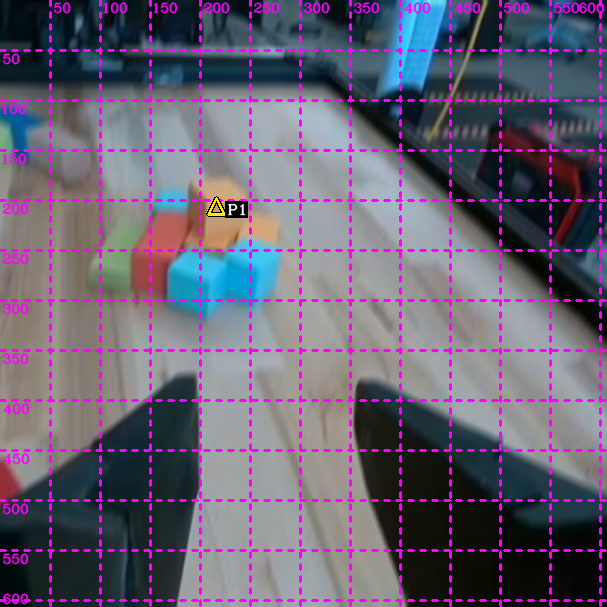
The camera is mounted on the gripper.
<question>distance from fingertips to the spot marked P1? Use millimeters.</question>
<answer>267 mm</answer>
